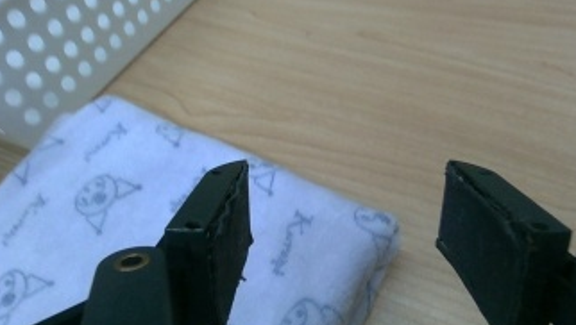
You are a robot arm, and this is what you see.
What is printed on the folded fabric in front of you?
It has small line-drawn cartoon animal figures and lettering printed on it.
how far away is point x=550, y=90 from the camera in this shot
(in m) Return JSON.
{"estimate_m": 0.205}
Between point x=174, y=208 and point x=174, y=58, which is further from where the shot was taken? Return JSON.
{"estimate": "point x=174, y=58"}
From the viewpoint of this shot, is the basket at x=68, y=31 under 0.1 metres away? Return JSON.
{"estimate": false}
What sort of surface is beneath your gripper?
It is a light brown surface with a wood grain look.
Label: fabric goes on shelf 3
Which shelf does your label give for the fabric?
Shelf 3
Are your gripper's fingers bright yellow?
No, my gripper's fingers are black.
